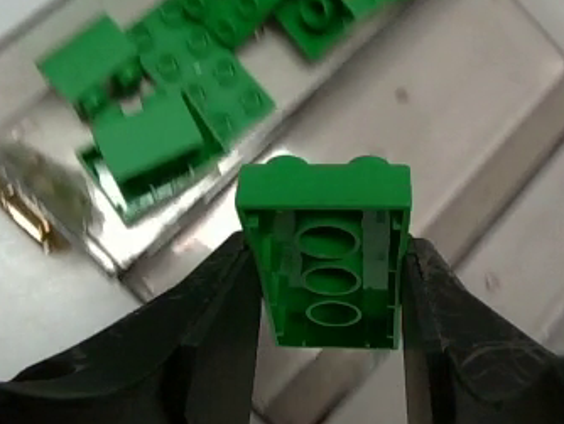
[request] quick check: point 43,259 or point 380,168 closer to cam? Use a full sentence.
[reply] Point 43,259 and point 380,168 differ in depth, and the closer of them is point 380,168.
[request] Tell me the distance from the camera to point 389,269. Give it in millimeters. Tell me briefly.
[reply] Judging by eye, point 389,269 is 139 mm from the camera.
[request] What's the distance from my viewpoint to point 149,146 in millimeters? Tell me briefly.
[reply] Point 149,146 sits 223 mm from the camera.
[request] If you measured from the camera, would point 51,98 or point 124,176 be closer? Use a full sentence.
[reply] Comparing point 51,98 and point 124,176, the smaller distance from the camera belongs to point 124,176.
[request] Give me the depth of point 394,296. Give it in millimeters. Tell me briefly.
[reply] The distance from the camera to point 394,296 is 148 mm.
